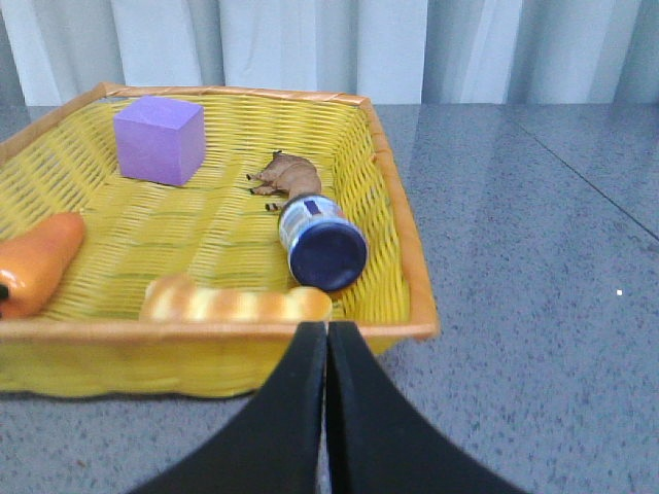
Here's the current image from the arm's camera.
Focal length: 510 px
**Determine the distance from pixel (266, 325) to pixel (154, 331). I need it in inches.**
Straight-line distance, pixel (266, 325) to pixel (154, 331): 1.7 in.

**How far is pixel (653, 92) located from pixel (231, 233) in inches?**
Pixel (231, 233) lies at a distance from pixel (653, 92) of about 26.7 in.

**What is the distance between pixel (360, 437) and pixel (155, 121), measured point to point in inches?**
Measured point to point, pixel (360, 437) and pixel (155, 121) are 16.7 in apart.

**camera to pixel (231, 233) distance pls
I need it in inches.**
The estimated depth of pixel (231, 233) from the camera is 16.0 in.

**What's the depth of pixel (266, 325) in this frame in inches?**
Looking through the camera, pixel (266, 325) is about 8.3 in away.

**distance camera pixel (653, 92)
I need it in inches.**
The camera is separated from pixel (653, 92) by 29.2 in.

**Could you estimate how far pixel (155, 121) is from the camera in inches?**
Looking through the camera, pixel (155, 121) is about 17.4 in away.

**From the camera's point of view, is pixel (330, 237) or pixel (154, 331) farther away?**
As for pixel (154, 331) and pixel (330, 237), the farther away is pixel (330, 237).

